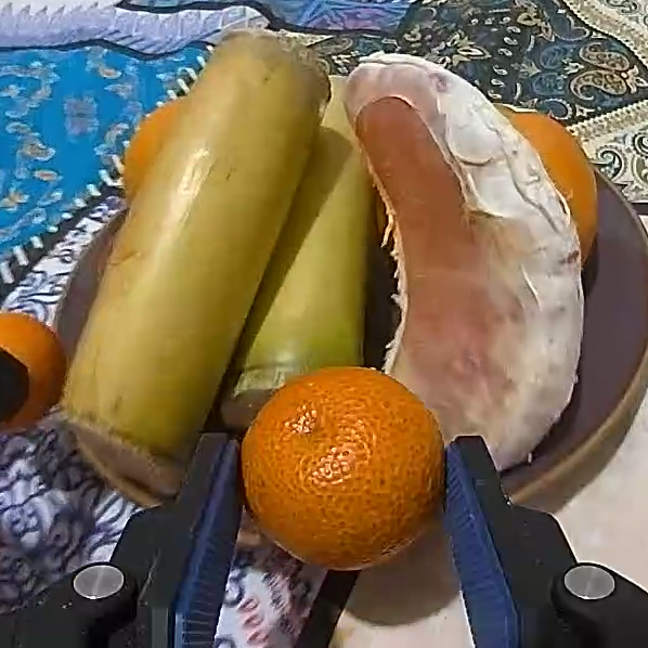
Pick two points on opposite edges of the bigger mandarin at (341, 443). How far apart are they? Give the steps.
True size ≈ 3.7 cm
Endpoints: (336, 368), (351, 570)
Size in pixels = sqrt((351 - 336)^2 + (570 - 368)^2) = 203 px
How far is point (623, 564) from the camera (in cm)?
14.7
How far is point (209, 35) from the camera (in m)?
0.35
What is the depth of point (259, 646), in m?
0.15
